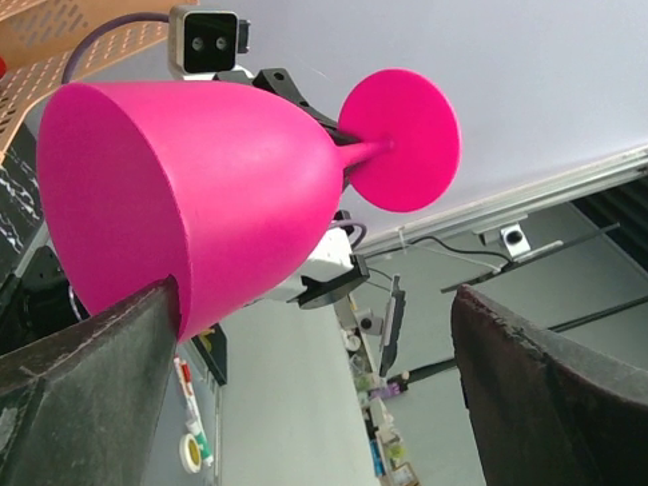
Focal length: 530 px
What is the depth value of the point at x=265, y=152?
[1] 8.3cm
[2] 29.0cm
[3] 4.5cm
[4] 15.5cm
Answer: 4
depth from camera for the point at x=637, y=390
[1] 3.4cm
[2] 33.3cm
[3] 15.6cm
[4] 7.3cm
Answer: 4
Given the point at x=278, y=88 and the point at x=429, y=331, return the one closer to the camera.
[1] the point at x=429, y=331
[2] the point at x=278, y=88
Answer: 2
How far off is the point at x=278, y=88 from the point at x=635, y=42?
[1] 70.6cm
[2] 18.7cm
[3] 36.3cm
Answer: 1
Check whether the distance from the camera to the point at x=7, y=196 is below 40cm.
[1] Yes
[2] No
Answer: 2
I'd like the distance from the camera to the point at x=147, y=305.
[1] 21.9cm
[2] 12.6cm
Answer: 2
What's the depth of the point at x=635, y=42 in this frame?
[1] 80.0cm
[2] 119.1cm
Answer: 1
